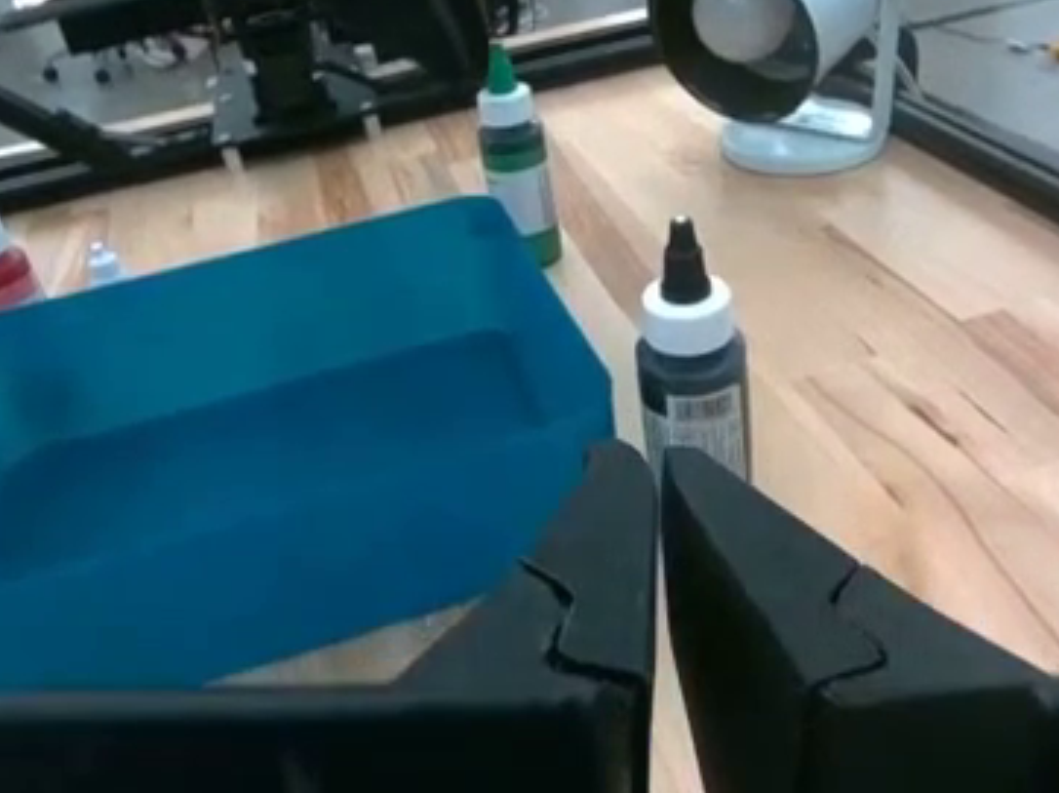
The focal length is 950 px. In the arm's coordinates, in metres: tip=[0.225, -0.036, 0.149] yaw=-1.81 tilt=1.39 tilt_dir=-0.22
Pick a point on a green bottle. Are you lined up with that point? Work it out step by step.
Green bottle: pixel (516, 168)
Where the gripper would land if lowered vertically: below the image
Offset right in the image ≈ -0.044 m
Offset up in the image ≈ 0.368 m
Image right, in the arm's axes = (cos(yaw), sin(yaw)) = (cos(-1.81), sin(-1.81)) = (-0.237, -0.972)
Image up, in the arm's axes = (-sin(yaw), cos(yaw)) = (0.972, -0.237)
Move = offset right × image right + offset up × image up = -0.044 × (-0.237, -0.972) + 0.368 × (0.972, -0.237) = (0.368, -0.044) m
Target = tip + move = (0.225, -0.036) + (0.368, -0.044) = (0.593, -0.080) m
Distance to move = √(0.368² + (-0.044)²) = 0.371 m
Lined up (within 0.02 m)? 0.371 ≥ 0.02, so no
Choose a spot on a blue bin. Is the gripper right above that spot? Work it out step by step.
Blue bin: pixel (217, 460)
Where the gripper would land if lowered vertically: below the image
Offset right in the image ≈ -0.176 m
Offset up in the image ≈ 0.233 m
Image right, in the arm's axes = (cos(yaw), sin(yaw)) = (cos(-1.81), sin(-1.81)) = (-0.237, -0.972)
Image up, in the arm's axes = (-sin(yaw), cos(yaw)) = (0.972, -0.237)
Move = offset right × image right + offset up × image up = -0.176 × (-0.237, -0.972) + 0.233 × (0.972, -0.237) = (0.268, 0.116) m
Target = tip + move = (0.225, -0.036) + (0.268, 0.116) = (0.493, 0.080) m
Distance to move = √(0.268² + 0.116²) = 0.292 m
Lined up (within 0.02 m)? 0.292 ≥ 0.02, so no
